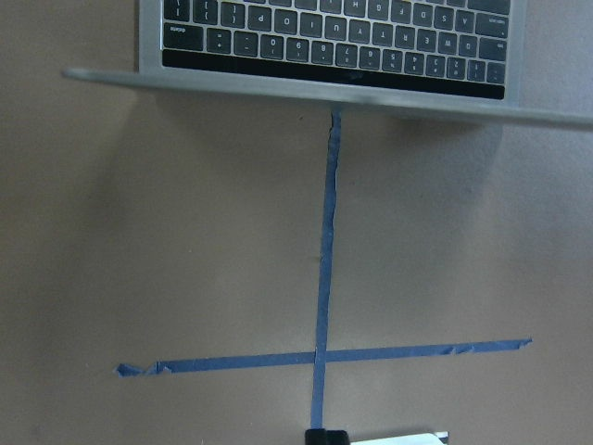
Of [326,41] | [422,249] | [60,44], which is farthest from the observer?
[422,249]

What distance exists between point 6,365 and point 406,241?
31.6cm

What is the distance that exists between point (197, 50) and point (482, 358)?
35.9cm

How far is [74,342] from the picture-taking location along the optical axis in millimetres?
310

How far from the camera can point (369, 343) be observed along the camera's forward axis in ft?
1.21

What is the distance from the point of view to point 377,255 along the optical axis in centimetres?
36.1

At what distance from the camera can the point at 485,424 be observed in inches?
16.23

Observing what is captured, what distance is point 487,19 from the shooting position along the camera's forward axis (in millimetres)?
350

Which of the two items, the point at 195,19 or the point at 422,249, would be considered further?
the point at 422,249

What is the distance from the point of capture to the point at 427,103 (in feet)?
1.13

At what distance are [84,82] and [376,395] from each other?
33.6cm

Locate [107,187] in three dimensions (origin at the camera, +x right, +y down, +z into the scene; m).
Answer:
(-0.133, -0.026, 0.303)

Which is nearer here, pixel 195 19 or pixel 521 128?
pixel 195 19

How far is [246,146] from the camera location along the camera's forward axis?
12.72 inches

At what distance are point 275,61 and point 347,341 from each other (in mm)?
230

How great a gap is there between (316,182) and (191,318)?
143 millimetres

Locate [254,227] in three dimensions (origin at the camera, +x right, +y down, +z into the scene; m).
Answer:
(-0.033, 0.002, 0.332)

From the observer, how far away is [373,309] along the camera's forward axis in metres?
0.37

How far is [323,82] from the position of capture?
322 mm

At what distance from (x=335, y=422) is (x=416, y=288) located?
134mm

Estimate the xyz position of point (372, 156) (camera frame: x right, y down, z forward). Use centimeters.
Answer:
(6.2, -5.6, 34.9)

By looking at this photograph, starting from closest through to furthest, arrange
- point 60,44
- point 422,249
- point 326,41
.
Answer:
1. point 60,44
2. point 326,41
3. point 422,249

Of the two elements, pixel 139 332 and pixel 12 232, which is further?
pixel 139 332
